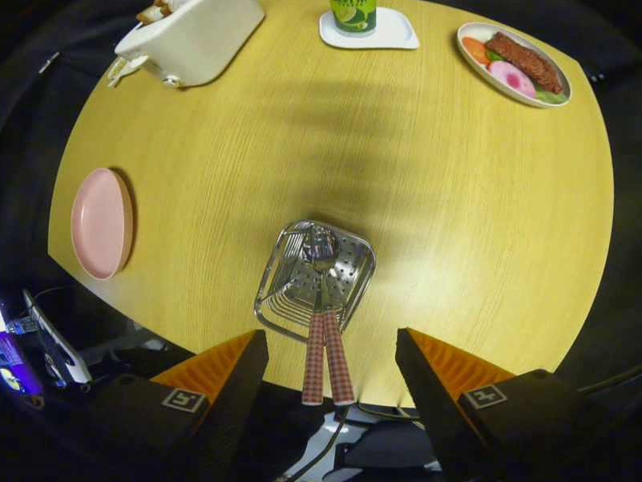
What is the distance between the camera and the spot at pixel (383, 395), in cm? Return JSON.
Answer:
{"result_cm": 28.2}
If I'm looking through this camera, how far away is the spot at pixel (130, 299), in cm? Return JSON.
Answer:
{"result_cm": 35.3}
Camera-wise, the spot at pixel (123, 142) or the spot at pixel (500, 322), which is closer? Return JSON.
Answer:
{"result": "spot at pixel (500, 322)"}
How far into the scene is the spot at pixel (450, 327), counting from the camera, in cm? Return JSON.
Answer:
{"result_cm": 26.7}
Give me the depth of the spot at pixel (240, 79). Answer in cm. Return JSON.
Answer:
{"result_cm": 30.4}
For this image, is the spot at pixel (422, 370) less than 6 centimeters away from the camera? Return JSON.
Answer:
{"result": false}
